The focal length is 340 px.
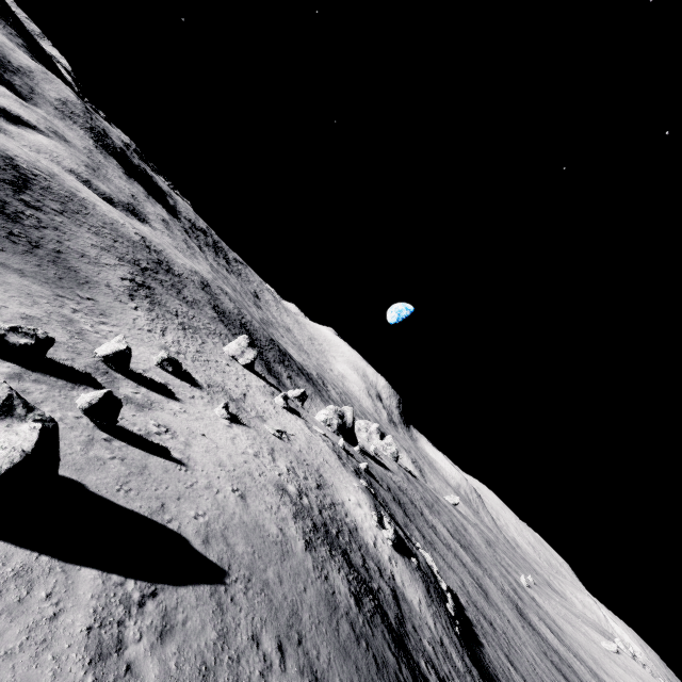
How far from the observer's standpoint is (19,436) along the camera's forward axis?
8.03 meters

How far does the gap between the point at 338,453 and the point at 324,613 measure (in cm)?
3765

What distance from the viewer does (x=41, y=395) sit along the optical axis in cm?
1454

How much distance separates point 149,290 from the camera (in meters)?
55.8

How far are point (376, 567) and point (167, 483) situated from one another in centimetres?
1815

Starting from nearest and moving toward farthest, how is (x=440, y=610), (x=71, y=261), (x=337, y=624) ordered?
(x=337, y=624), (x=440, y=610), (x=71, y=261)

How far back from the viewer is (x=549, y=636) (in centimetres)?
7800

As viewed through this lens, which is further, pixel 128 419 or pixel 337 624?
pixel 128 419

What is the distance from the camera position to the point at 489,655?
36.2 meters

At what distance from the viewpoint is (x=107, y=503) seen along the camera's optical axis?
10.8 m

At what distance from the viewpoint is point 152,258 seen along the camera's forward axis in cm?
7162

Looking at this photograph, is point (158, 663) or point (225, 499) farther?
point (225, 499)

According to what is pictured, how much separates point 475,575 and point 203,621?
75332 mm

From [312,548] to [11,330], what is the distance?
739 inches

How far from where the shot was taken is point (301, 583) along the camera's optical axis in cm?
1470

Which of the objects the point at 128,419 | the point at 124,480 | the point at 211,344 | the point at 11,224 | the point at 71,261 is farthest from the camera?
the point at 211,344

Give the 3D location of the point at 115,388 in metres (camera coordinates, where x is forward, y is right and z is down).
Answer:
(21.09, -13.94, 2.93)

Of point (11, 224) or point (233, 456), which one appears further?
point (11, 224)

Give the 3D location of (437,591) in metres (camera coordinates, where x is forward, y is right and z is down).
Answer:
(33.53, 9.48, 24.68)

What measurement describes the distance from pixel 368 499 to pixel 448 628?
41.3ft

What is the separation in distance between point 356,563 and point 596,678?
10359 centimetres

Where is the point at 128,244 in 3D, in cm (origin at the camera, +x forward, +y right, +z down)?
(6425, -4006, -1817)

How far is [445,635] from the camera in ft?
86.0
